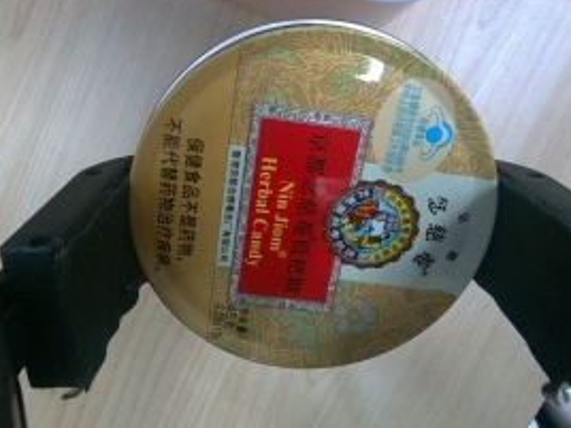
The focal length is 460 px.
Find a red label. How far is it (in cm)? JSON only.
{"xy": [305, 154], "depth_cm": 8.3}
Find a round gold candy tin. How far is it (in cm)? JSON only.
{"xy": [312, 199], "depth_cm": 8.5}
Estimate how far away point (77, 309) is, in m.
0.069
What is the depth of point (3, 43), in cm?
25.3
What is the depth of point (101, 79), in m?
0.252
